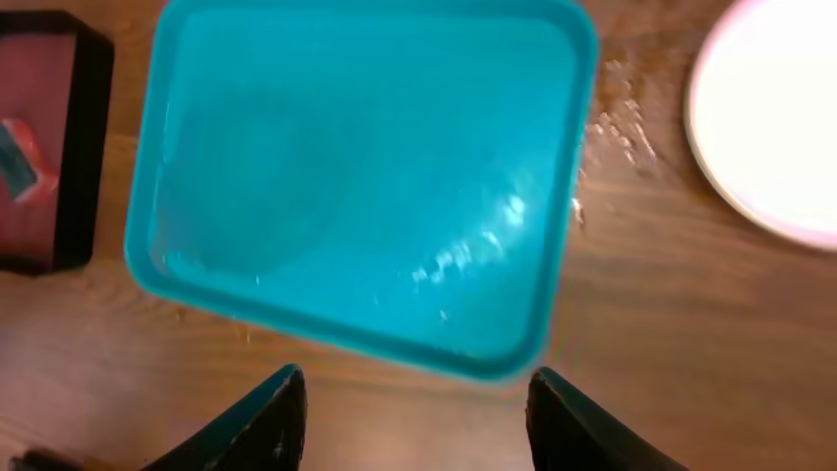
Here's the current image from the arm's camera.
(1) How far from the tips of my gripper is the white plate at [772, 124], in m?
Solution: approximately 0.319 m
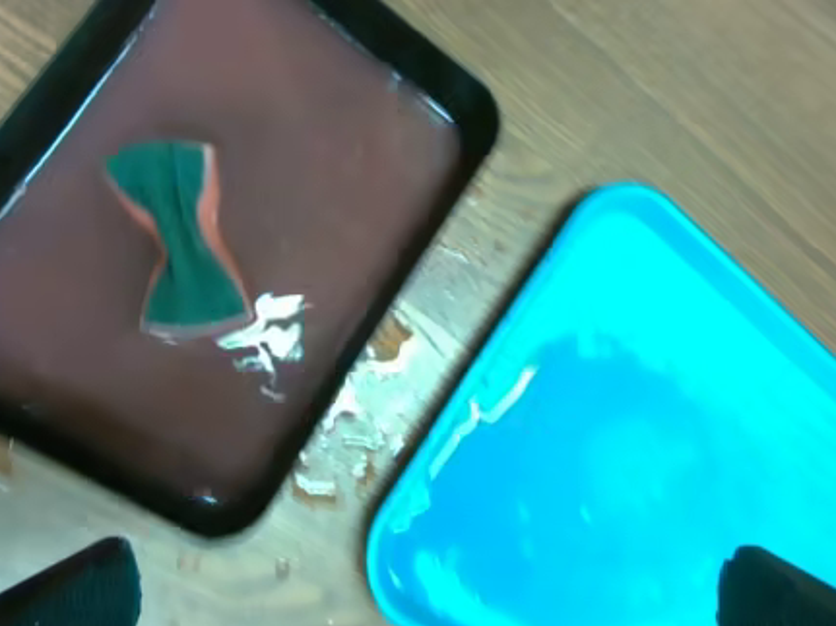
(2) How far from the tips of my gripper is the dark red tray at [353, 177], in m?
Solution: approximately 0.286 m
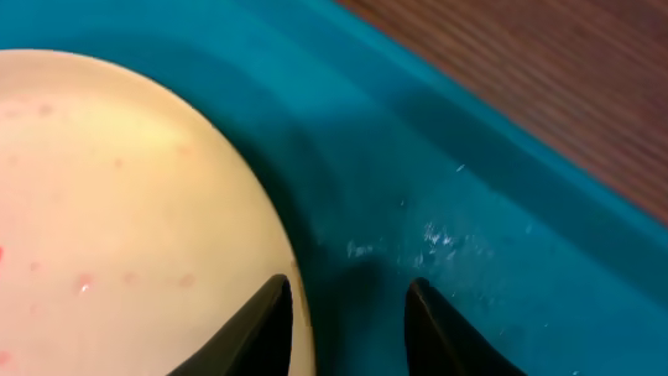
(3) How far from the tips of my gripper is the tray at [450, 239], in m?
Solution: approximately 0.048 m
